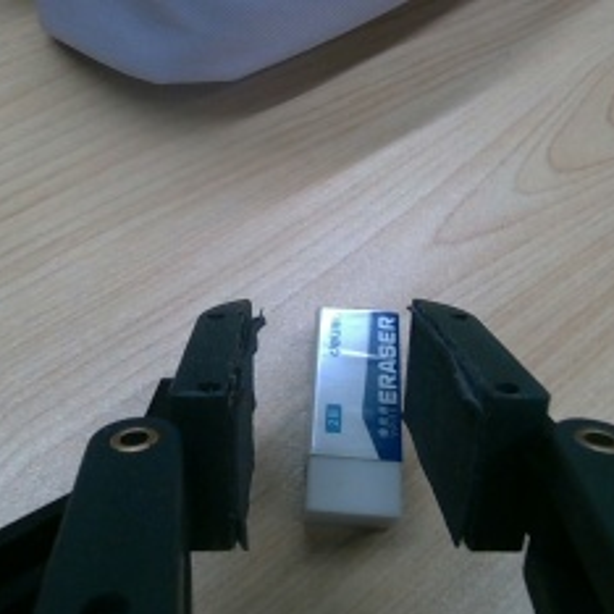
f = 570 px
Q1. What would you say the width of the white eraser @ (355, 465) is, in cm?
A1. Roughly 1.4 cm

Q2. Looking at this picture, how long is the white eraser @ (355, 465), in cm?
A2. Roughly 3.9 cm

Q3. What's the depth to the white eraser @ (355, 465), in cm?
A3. Roughly 9.1 cm

